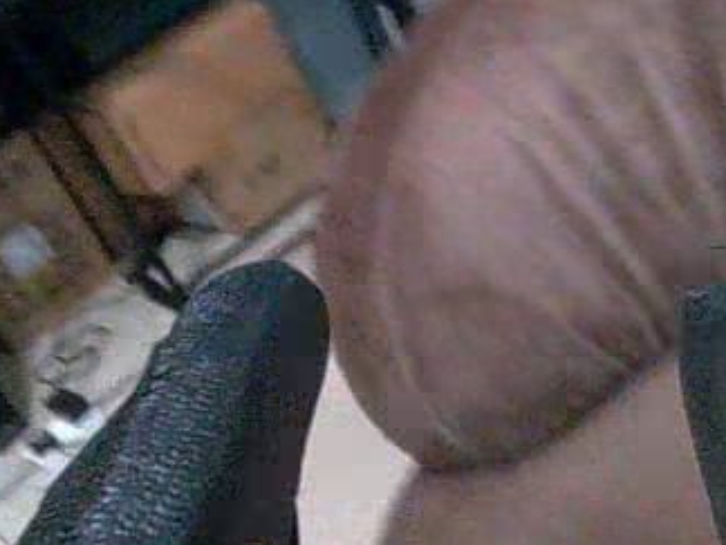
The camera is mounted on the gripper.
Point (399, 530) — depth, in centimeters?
70.9 cm from the camera.
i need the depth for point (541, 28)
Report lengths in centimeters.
That's 66.3 cm.
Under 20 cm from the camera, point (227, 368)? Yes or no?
Yes
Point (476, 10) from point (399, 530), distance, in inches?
About 15.8 in.
